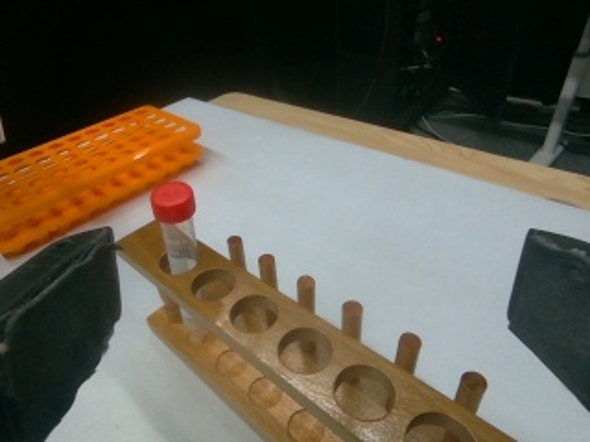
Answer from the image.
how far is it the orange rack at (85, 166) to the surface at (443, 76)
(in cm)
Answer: 200.0cm
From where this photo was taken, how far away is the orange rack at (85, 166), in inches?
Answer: 15.6in
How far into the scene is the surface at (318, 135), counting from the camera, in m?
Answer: 0.518m
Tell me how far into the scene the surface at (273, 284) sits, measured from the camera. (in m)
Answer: 0.238m
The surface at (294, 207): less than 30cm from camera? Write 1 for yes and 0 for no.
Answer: 0
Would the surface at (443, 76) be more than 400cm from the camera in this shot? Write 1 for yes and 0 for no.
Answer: 0
